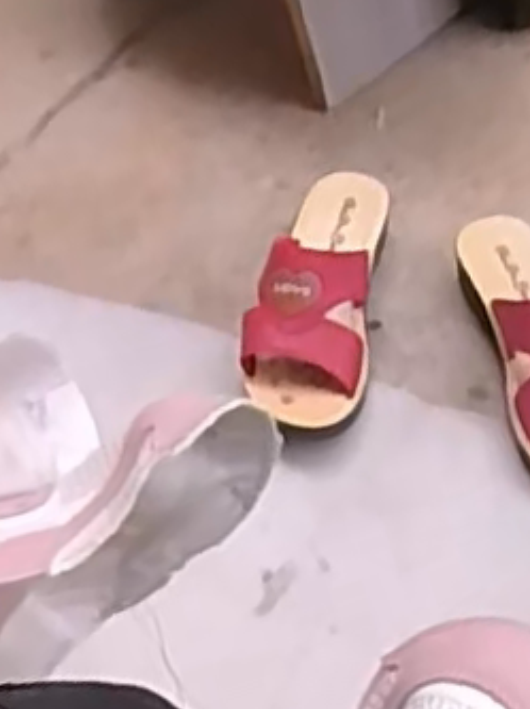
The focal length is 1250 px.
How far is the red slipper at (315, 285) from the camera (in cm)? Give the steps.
Opposite edges: (339, 171), (305, 432)
Physical size across the view ≈ 18.6 cm
Size in the image = sqrt((339 - 305)^2 + (432 - 171)^2) = 263 px
Depth = focal length * physical size / size in the image = 1250 * 18.6 / 263 = 88.4 cm
